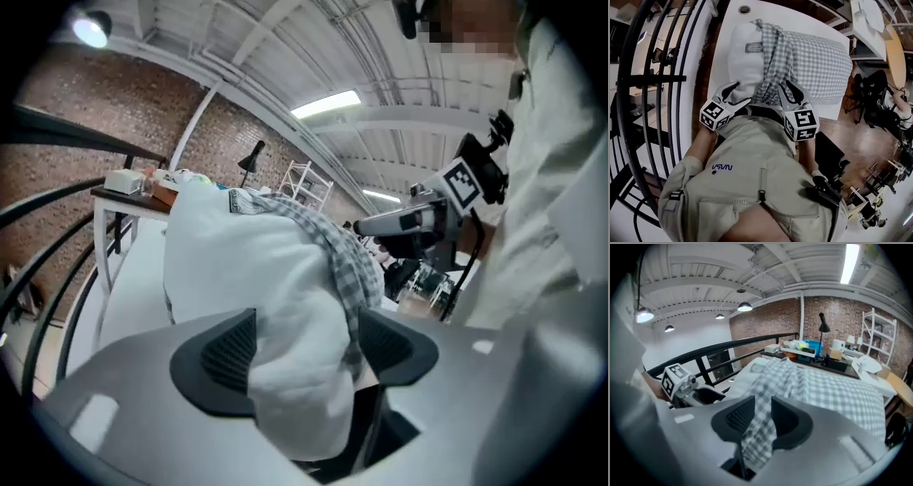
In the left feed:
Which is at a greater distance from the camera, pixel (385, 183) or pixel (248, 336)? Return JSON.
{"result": "pixel (385, 183)"}
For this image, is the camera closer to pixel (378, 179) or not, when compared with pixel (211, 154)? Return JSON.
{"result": false}
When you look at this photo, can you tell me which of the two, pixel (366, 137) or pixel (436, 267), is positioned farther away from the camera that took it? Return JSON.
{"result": "pixel (366, 137)"}
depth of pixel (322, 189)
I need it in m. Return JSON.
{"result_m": 3.96}
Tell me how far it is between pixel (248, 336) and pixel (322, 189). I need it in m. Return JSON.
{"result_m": 4.20}
